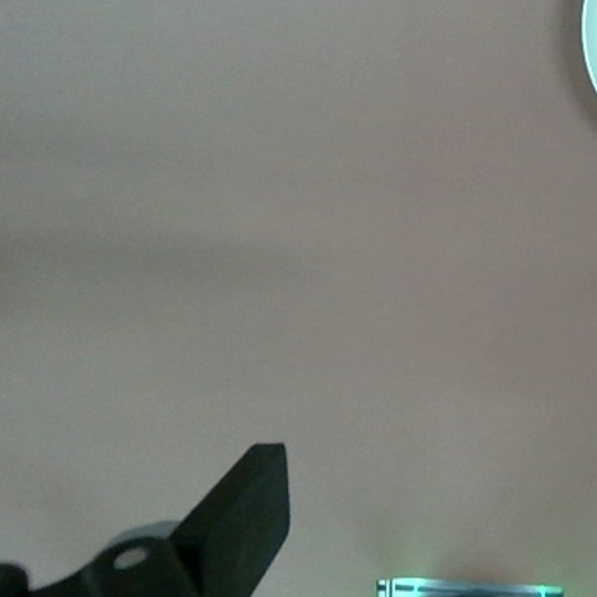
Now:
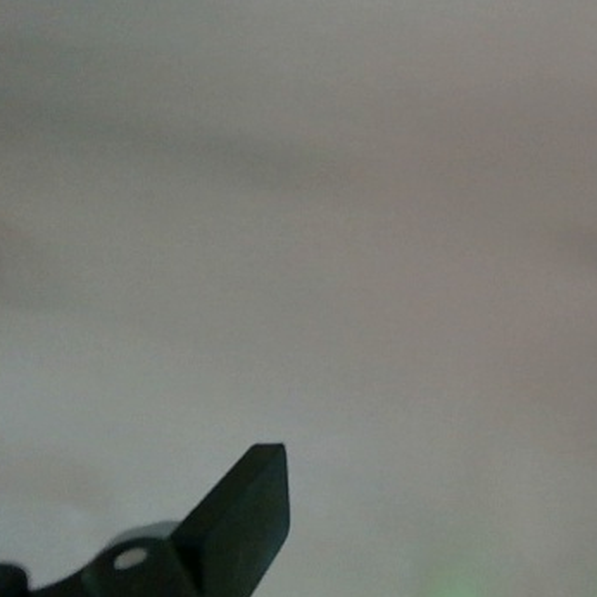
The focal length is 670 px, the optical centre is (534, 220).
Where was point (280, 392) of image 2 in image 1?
[227, 374]
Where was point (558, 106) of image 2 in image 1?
[424, 85]
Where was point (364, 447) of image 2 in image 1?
[308, 416]
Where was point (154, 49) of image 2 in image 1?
[89, 81]
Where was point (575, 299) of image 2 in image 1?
[467, 250]
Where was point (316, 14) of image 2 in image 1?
[219, 36]
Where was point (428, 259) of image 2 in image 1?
[339, 232]
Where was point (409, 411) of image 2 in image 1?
[342, 375]
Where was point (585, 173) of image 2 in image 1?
[456, 139]
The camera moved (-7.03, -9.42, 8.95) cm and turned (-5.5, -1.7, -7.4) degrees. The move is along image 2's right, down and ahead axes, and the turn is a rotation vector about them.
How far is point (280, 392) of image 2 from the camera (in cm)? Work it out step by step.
Same point in image 1: (227, 374)
Lens distortion: small
Corrected for the turn = (227, 374) rotated by (5.5, 1.7, 7.4) degrees = (242, 268)
Shift in y = 268 − 392 = -124 px
Pixels from centre = 268 − 220 = 48 px
Depth = (focal length × move down − pixels from centre × move ahead) ÷ shift = (670 × (-9.42) − 48 × 8.95) ÷ (-124) = (-6311.4 − 429.6) ÷ (-124) = -6741 ÷ (-124) = 54.4 cm
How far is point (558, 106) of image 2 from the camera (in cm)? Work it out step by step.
Same point in image 1: (424, 85)
Lens distortion: small
Corrected for the turn = (424, 85) rotated by (5.5, 1.7, 7.4) degrees = (465, 5)
Shift in y = 5 − 106 = -101 px
Pixels from centre = 5 − 220 = -215 px
Depth = (focal length × move down − pixels from centre × move ahead) ÷ shift = (670 × (-9.42) − (-215) × 8.95) ÷ (-101) = (-6311.4 − (-1924.25)) ÷ (-101) = -4387.15 ÷ (-101) = 43.4 cm
